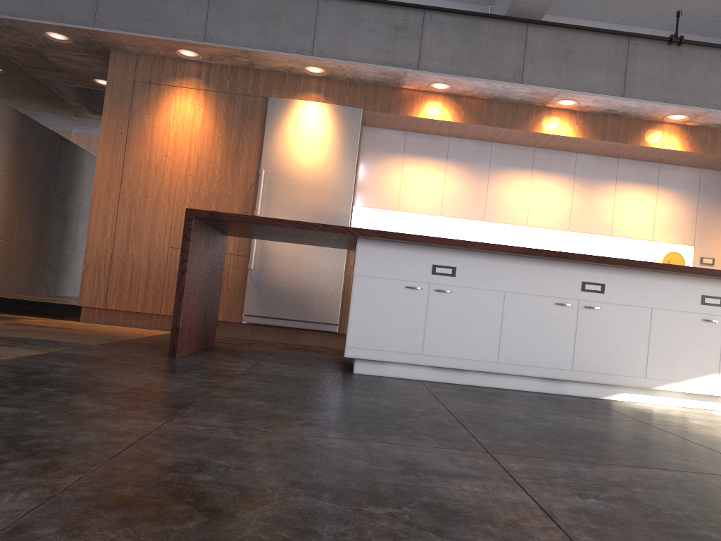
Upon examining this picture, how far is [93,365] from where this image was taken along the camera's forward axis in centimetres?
322

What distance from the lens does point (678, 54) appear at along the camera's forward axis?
6.06 meters

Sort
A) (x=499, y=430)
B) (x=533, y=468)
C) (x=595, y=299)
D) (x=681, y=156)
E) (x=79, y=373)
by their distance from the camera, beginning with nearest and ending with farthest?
(x=533, y=468)
(x=499, y=430)
(x=79, y=373)
(x=595, y=299)
(x=681, y=156)

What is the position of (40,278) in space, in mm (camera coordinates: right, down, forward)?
(-4198, -67, 7552)

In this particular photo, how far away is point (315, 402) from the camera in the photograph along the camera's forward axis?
2.83 m

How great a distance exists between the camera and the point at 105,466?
60.0 inches

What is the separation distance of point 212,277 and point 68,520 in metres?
3.70

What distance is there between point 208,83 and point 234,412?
4761 mm

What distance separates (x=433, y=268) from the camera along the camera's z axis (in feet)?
13.8

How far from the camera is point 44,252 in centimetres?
756

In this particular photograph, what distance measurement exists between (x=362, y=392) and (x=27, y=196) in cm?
562

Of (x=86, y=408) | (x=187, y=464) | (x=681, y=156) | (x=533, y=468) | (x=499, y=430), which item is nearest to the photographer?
(x=187, y=464)

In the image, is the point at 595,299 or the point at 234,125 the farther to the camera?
the point at 234,125

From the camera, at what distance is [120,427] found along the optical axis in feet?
6.36

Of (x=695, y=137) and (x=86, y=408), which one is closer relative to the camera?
(x=86, y=408)

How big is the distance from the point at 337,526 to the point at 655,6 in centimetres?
704

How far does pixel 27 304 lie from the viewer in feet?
20.1

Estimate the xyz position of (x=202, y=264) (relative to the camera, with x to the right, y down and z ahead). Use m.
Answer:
(-1.30, -0.14, 4.38)

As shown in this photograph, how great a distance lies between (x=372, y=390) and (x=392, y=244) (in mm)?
1149

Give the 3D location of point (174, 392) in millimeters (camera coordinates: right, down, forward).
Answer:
(-912, 467, 2684)

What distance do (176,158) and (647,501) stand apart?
559 centimetres

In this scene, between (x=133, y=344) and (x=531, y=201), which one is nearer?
(x=133, y=344)

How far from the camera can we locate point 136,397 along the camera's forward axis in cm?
247
